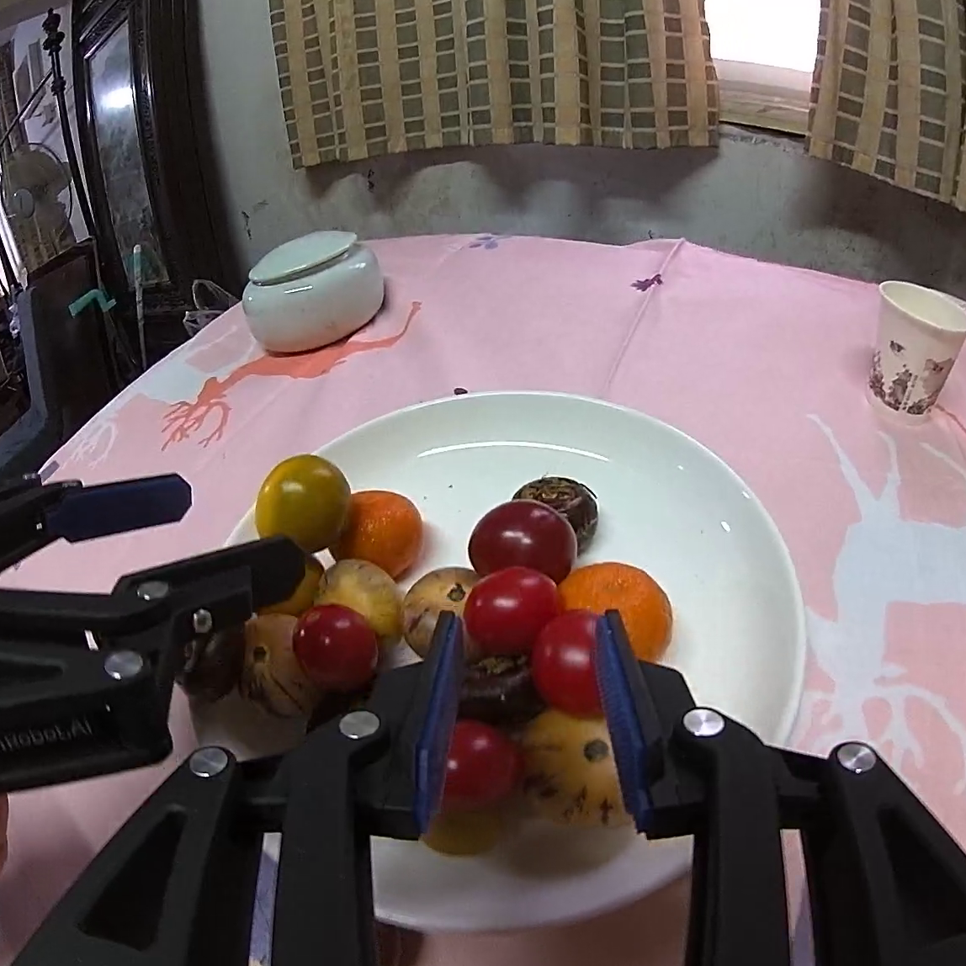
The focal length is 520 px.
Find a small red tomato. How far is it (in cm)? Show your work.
Pixel: (522, 533)
Endpoints: (471, 534), (576, 543)
Apparent span = sqrt((576 - 471)^2 + (543 - 534)^2) = 105 px
Physical span ≈ 4.0 cm
Distance = focal length * physical span / apparent span = 520 * 4.0 / 105 = 19.8 cm
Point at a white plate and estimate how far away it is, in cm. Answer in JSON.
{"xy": [676, 513], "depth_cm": 23.9}
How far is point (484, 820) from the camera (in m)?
0.138
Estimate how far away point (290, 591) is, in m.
0.127
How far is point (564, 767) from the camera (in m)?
0.139
